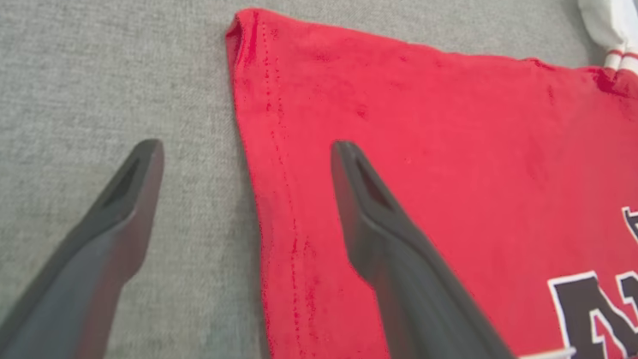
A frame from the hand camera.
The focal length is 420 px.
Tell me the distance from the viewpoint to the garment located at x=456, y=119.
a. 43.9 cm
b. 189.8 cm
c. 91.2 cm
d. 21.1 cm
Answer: d
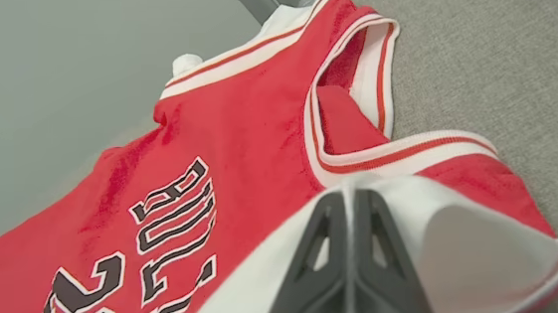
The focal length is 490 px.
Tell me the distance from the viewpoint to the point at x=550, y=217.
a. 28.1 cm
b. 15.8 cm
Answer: b
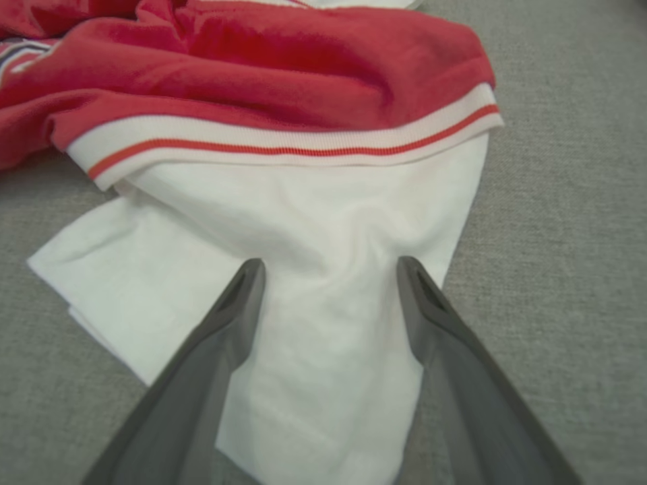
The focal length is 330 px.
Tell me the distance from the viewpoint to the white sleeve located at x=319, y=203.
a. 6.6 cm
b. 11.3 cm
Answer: b
